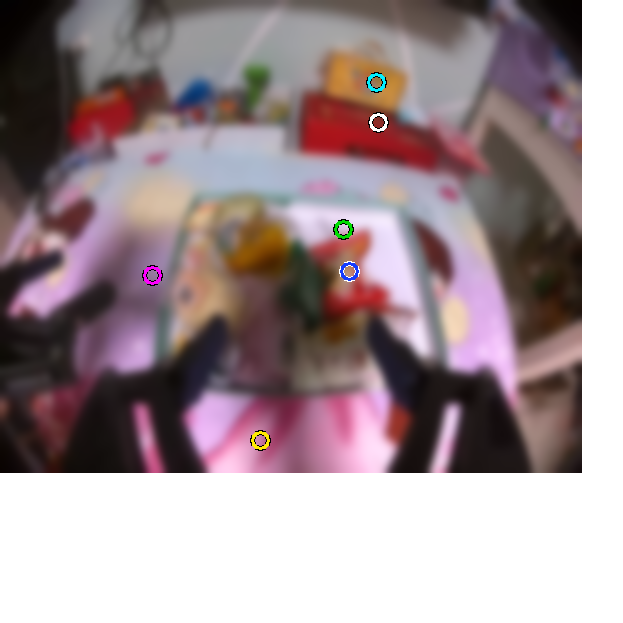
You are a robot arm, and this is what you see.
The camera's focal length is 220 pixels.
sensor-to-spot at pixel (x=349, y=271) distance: 0.201 m
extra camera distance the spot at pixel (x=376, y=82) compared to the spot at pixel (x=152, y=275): 0.179 m
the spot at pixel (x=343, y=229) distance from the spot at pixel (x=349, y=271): 0.106 m
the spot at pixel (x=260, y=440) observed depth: 0.156 m
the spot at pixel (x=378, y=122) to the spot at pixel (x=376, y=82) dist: 0.127 m
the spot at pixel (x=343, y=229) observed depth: 0.292 m
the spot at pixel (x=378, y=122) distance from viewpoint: 0.436 m
